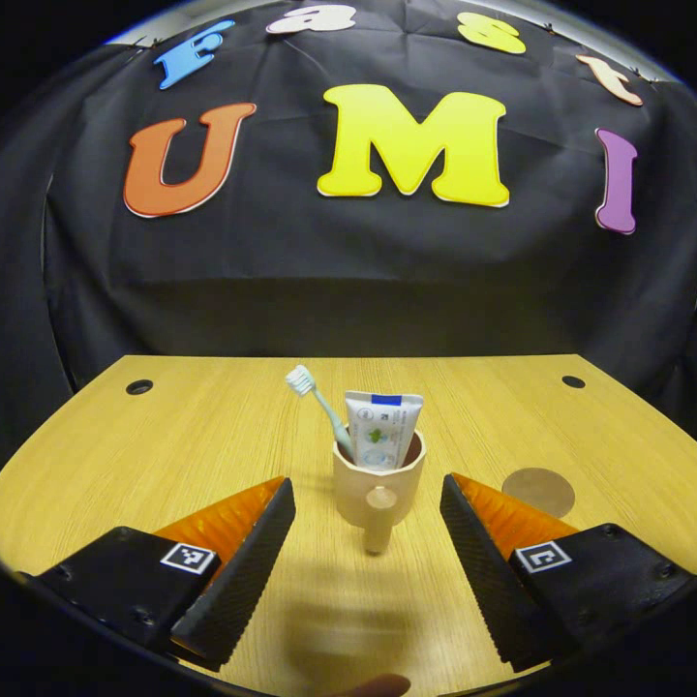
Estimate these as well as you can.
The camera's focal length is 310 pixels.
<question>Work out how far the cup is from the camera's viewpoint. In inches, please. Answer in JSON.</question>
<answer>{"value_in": 7.0}</answer>
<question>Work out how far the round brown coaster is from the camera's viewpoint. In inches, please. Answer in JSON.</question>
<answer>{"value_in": 10.8}</answer>
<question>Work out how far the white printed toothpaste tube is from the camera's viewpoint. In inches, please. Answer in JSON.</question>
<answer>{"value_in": 6.7}</answer>
